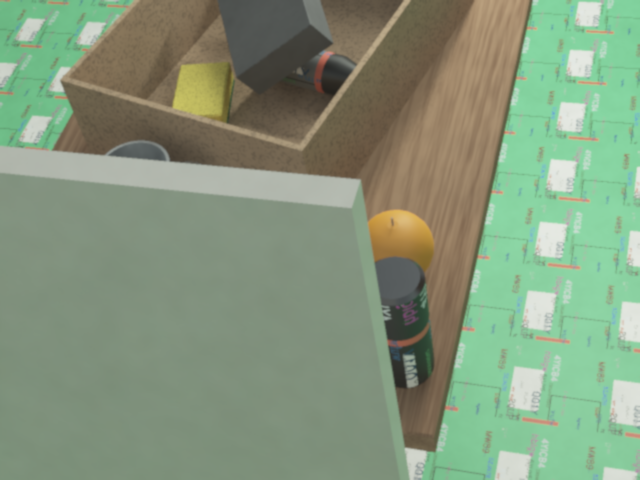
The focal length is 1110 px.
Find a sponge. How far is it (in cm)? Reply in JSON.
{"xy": [205, 90], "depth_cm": 127.0}
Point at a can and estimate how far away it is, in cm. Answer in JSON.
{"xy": [406, 319], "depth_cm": 93.1}
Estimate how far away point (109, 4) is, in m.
2.672
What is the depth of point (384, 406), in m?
0.709
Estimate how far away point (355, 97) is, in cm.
113.4
